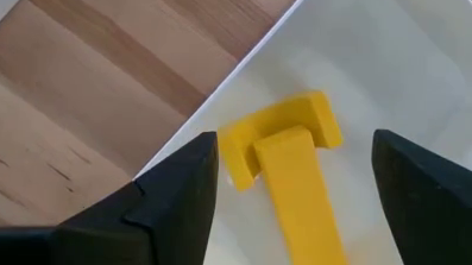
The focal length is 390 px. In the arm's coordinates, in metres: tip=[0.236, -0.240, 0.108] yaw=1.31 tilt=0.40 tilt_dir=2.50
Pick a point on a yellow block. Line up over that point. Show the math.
Yellow block: at (285, 151)
Spot straight below the gripper: (252, 116)
Offset right in the image ≈ 0.016 m
Offset up in the image ≈ -0.017 m
Image right, in the arm's axes = (cos(yaw), sin(yaw)) = (cos(1.31), sin(1.31)) = (0.258, 0.966)
Image up, in the arm's axes = (-sin(yaw), cos(yaw)) = (-0.966, 0.258)
Move = offset right × image right + offset up × image up = 0.016 × (0.258, 0.966) + (-0.017) × (-0.966, 0.258) = (0.021, 0.011) m
New position = tip + move = (0.236, -0.240) + (0.021, 0.011) = (0.257, -0.229) m
Distance to move = √(0.021² + 0.011²) = 0.024 m
Lined up before the move (within 0.02 m)? 0.024 ≥ 0.02, so no
